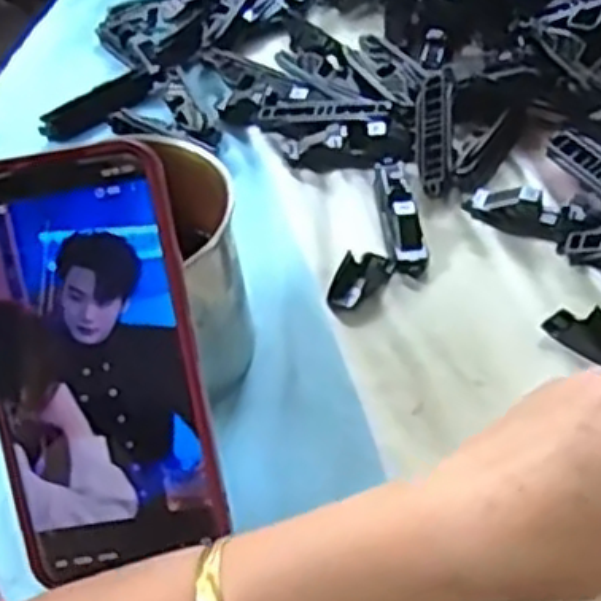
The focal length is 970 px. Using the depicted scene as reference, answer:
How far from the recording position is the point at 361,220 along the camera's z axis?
1.660 feet

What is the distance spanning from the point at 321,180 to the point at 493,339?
0.150 meters

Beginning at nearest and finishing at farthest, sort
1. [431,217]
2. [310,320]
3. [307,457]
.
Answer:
1. [307,457]
2. [310,320]
3. [431,217]

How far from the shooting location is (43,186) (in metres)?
0.346

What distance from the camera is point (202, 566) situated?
30.4 centimetres

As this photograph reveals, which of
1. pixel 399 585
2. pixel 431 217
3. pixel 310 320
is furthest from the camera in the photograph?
pixel 431 217

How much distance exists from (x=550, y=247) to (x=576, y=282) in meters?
0.023

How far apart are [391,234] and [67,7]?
35.9cm

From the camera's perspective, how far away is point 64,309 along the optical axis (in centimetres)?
34.9

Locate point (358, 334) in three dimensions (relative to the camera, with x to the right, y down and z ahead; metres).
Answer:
(0.027, 0.016, 0.447)

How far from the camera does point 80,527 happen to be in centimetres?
36.5

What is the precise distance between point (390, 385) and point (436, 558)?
0.498 feet

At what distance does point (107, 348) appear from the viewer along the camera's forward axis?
352mm

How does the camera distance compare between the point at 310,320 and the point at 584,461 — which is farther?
the point at 310,320

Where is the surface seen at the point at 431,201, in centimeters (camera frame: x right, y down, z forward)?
(6.9, -5.2, 51.0)

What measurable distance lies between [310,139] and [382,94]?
5.2 cm

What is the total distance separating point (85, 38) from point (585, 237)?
384 mm

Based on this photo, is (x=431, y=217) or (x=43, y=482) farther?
(x=431, y=217)

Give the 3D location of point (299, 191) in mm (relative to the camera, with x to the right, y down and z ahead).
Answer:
(0, -59, 532)

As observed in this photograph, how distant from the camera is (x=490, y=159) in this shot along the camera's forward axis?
1.695 feet

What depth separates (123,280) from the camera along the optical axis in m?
0.348

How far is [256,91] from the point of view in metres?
0.575
